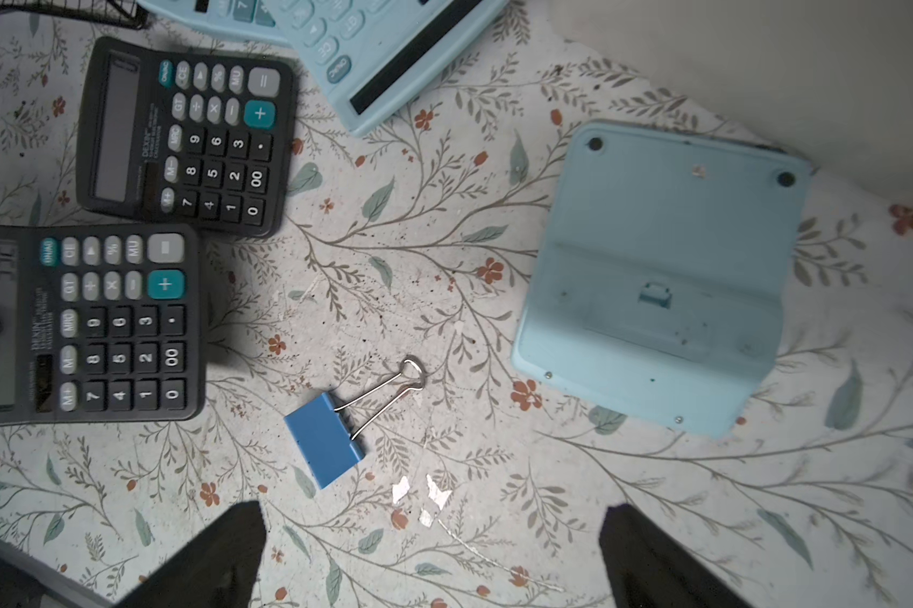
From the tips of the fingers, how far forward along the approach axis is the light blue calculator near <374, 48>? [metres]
0.210 m

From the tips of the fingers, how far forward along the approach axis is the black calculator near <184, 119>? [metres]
0.234 m

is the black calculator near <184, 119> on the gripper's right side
no

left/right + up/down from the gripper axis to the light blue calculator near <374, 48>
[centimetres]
4.1 cm to the left and 12.7 cm up

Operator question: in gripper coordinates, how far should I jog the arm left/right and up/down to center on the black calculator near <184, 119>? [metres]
0.187 m to the left and 0.090 m up

